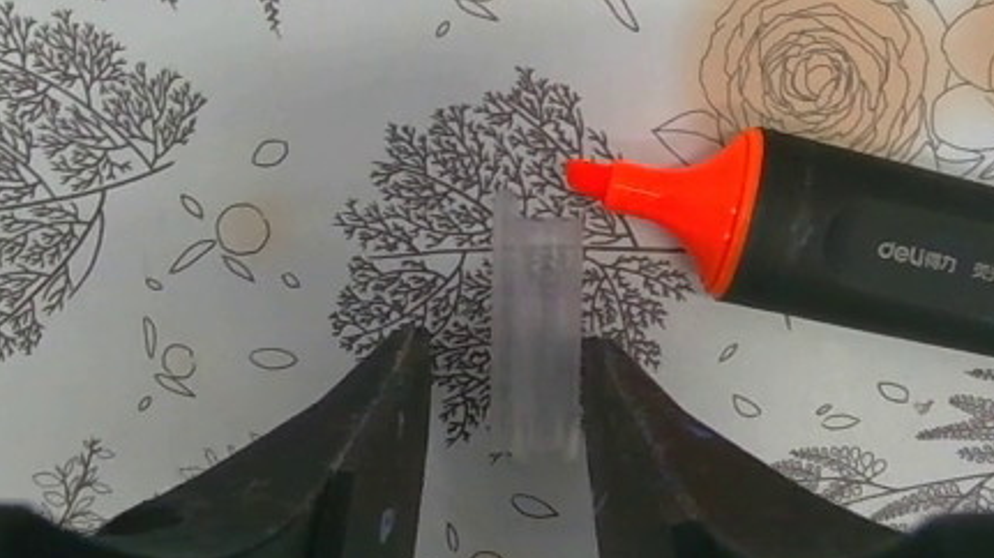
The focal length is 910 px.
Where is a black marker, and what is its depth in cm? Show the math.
Position in the image: (969, 273)
Endpoints: (866, 331), (901, 164)
Apparent size = sqrt((901 - 866)**2 + (331 - 164)**2) = 171 px
True size ~ 2.6 cm
Depth = focal length * true size / apparent size = 910 * 2.6 / 171 = 13.8 cm
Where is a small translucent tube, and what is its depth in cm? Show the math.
Position in the image: (538, 307)
Endpoints: (537, 220), (537, 455)
Apparent size = 455 - 220 = 235 px
True size ~ 4.0 cm
Depth = focal length * true size / apparent size = 910 * 4.0 / 235 = 15.5 cm
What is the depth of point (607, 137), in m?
0.149
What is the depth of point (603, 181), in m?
0.140
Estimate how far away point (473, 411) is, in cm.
15.4
